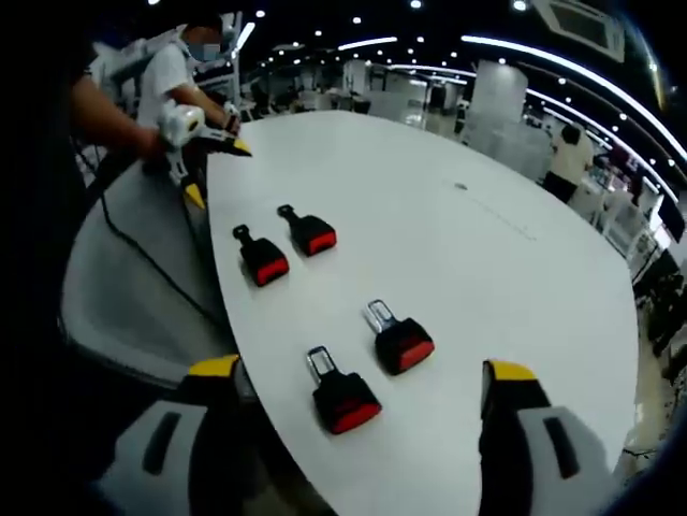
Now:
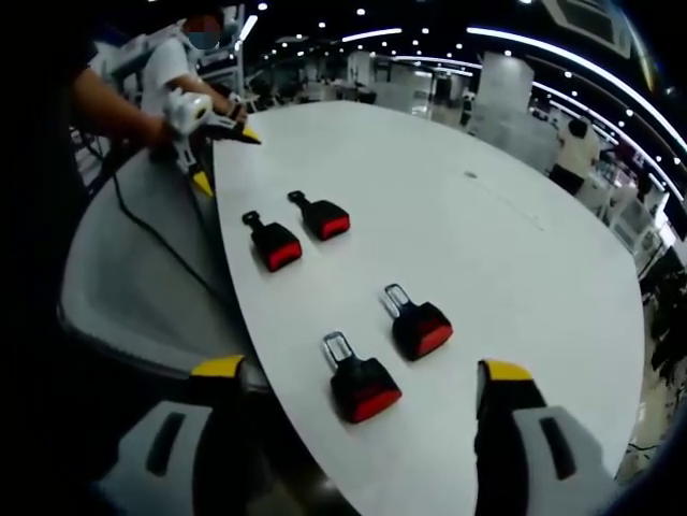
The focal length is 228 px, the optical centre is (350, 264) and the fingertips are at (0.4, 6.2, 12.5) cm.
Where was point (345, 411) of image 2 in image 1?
[327, 422]
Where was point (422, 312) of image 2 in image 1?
[404, 328]
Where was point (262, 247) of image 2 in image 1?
[250, 262]
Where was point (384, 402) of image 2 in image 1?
[365, 415]
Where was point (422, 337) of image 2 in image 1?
[403, 352]
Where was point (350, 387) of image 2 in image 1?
[332, 400]
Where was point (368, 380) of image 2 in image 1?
[349, 393]
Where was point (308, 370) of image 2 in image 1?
[293, 382]
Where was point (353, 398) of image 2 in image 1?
[335, 411]
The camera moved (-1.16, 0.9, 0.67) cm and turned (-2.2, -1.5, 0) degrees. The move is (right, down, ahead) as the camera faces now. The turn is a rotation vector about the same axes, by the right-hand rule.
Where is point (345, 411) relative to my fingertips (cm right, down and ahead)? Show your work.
Match in image 1: (327, 422)
Lens distortion: too large to triangulate
Depth ≈ 16.3 cm
Right of the camera ≈ -0.5 cm
Down from the camera ≈ 12.3 cm
From the fingertips = (right, down, depth) − fingertips = (-0.5, 12.3, 16.3) − (0.4, 6.2, 12.5) = (-0.9, 6.1, 3.8) cm
Between the fingers? no
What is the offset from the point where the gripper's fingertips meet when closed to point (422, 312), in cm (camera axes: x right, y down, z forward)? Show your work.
Match in image 1: (404, 328)
Lens distortion: too large to triangulate
Depth ≈ 21.9 cm
Right of the camera ≈ 7.3 cm
Down from the camera ≈ 4.8 cm
From the fingertips = (right, down, depth) − fingertips = (7.3, 4.8, 21.9) − (0.4, 6.2, 12.5) = (6.9, -1.4, 9.4) cm
Between the fingers? no
